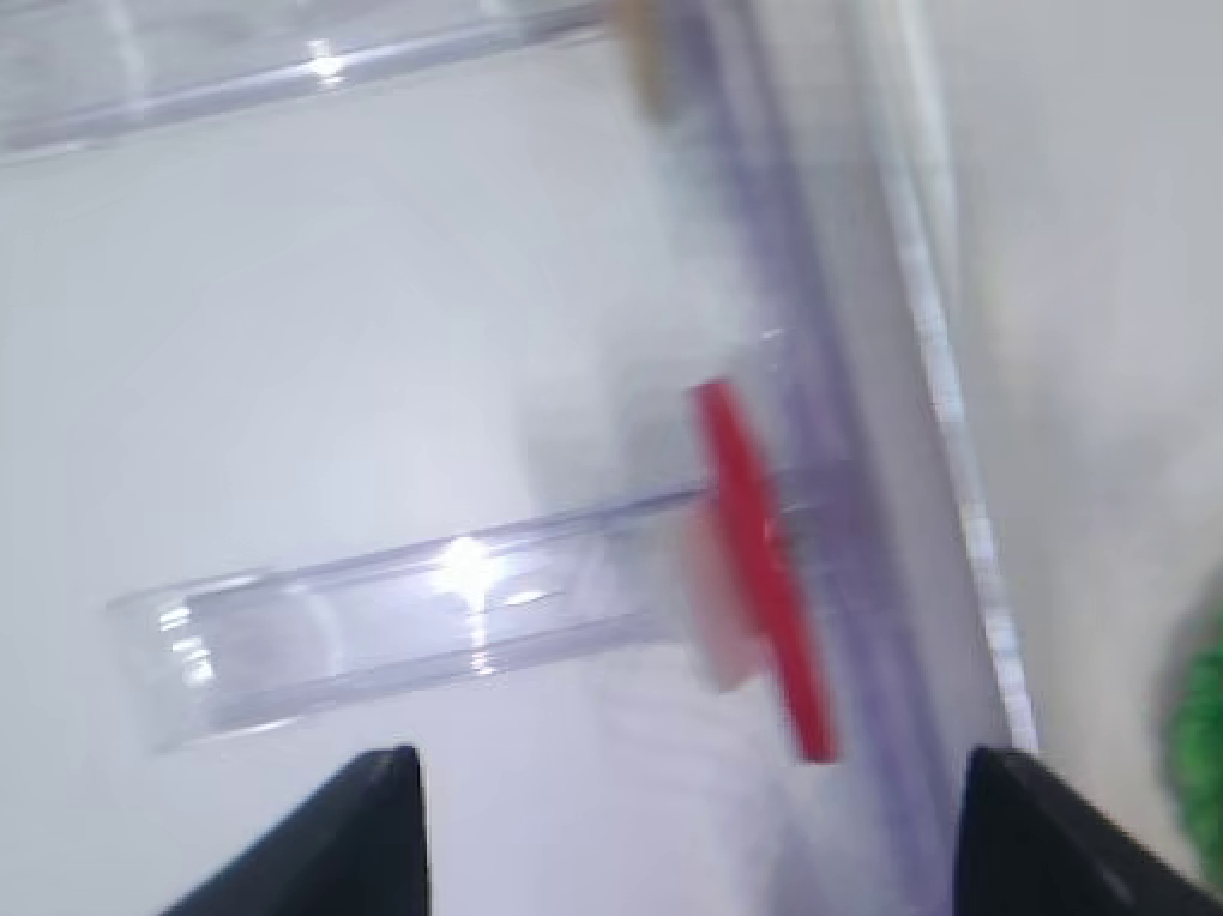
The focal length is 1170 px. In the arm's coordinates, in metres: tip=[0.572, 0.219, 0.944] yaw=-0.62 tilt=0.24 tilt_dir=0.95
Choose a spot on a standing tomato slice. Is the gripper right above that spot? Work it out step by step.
Standing tomato slice: at (758, 564)
Spot straight below the gripper: (680, 545)
Offset right in the picture ≈ 0.015 m
Offset up in the picture ≈ 0.005 m
Picture right, in the arm's axes = (cos(yaw), sin(yaw)) = (cos(-0.62), sin(-0.62)) = (0.814, -0.581)
Picture up, in the arm's axes = (-sin(yaw), cos(yaw)) = (0.581, 0.814)
Move = offset right · picture right + offset up · picture up = 0.015 · (0.814, -0.581) + 0.005 · (0.581, 0.814) = (0.015, -0.005) m
Target = tip + move = (0.572, 0.219) + (0.015, -0.005) = (0.587, 0.214) m
Length of the move = √(0.015² + (-0.005)²) = 0.016 m
Lined up (within 0.02 m)? 0.016 < 0.02, so yes
